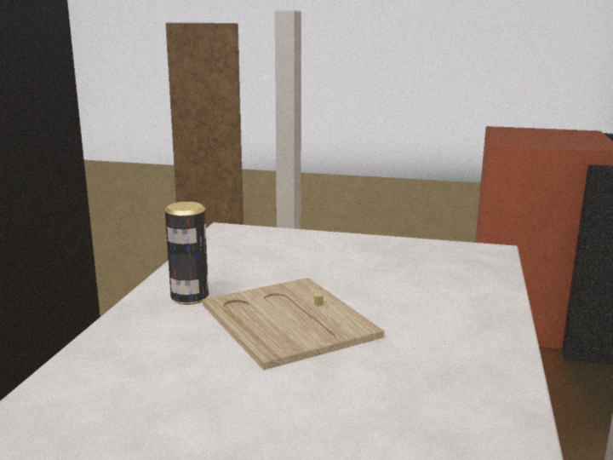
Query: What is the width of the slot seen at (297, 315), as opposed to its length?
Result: Approx. 1.3 inches.
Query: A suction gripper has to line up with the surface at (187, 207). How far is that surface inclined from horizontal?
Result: Approx. 1 degree.
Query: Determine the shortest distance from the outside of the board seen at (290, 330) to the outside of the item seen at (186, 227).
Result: Approx. 0.3 inches.
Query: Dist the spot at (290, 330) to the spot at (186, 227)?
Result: Approx. 7.7 inches.
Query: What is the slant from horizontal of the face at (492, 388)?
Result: Approx. 0 degrees.
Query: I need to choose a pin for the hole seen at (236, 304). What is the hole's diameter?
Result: Approx. 1.3 inches.
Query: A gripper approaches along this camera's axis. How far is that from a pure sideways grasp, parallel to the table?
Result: Approx. 18 degrees.
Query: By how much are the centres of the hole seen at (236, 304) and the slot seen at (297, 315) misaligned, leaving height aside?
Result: Approx. 3.5 inches.
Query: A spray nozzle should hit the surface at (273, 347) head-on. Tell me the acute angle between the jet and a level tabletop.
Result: Approx. 90 degrees.
